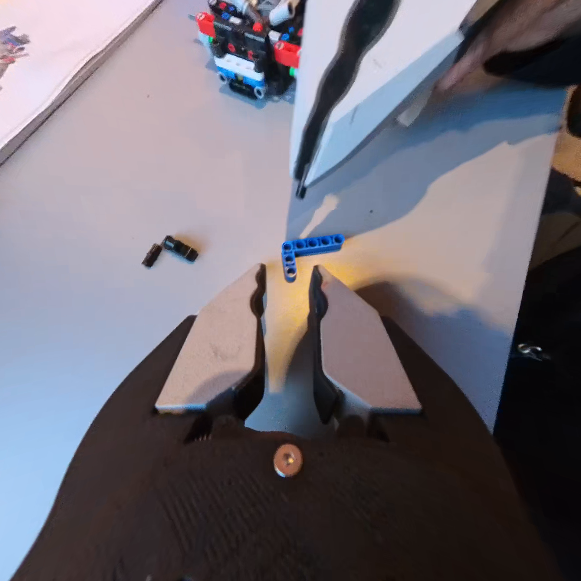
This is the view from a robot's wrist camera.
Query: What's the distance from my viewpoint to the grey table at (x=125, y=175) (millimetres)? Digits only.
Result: 176
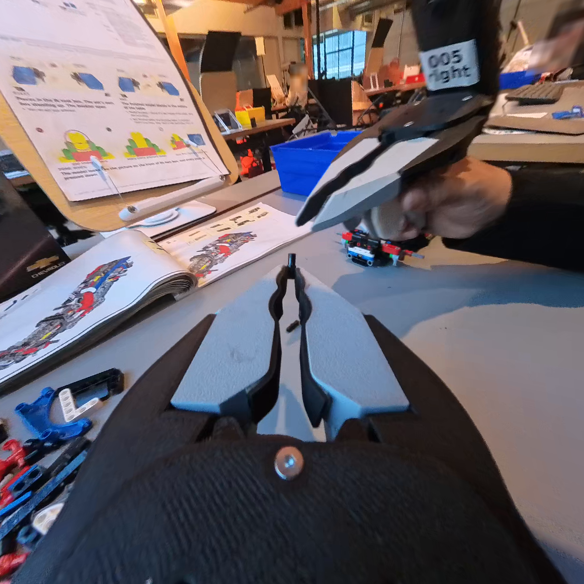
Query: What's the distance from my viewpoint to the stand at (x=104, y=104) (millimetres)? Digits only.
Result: 398
